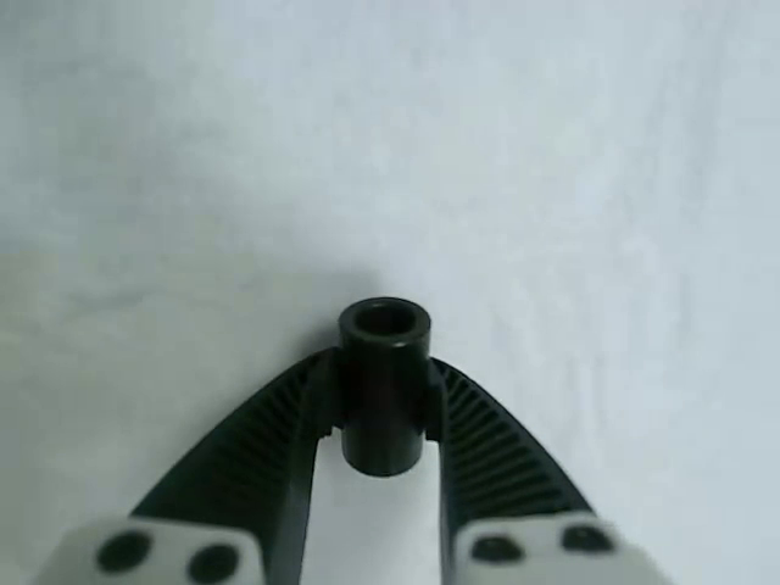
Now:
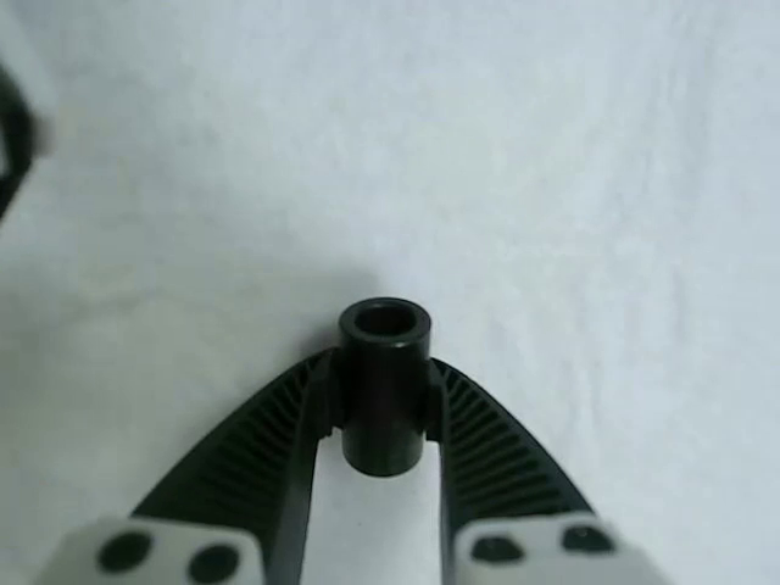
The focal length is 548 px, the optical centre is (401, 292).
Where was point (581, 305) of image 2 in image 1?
[583, 304]
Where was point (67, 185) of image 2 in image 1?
[67, 181]
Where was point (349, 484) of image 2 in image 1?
[348, 483]
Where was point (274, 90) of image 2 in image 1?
[277, 87]
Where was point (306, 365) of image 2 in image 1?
[306, 364]
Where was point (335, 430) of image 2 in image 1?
[335, 430]
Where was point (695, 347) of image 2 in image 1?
[696, 348]
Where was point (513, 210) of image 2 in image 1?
[516, 208]
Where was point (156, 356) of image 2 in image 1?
[156, 353]
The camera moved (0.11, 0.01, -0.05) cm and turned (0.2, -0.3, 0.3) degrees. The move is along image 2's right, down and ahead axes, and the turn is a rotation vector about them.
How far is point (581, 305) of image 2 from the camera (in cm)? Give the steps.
Same point in image 1: (583, 304)
Lens distortion: small
With the camera's turn undone = (583, 304) rotated by (-0.2, 0.3, -0.3) degrees = (586, 305)
Parallax in x = 586 - 581 = 5 px, too small to triangulate
Depth by eye ≈ 12.6 cm
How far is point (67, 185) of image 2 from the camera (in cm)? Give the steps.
Same point in image 1: (67, 181)
Lens distortion: small
With the camera's turn undone = (67, 181) rotated by (-0.2, 0.3, -0.3) degrees = (71, 185)
Parallax in x = 71 - 67 = 4 px, too small to triangulate
Depth by eye ≈ 11.9 cm
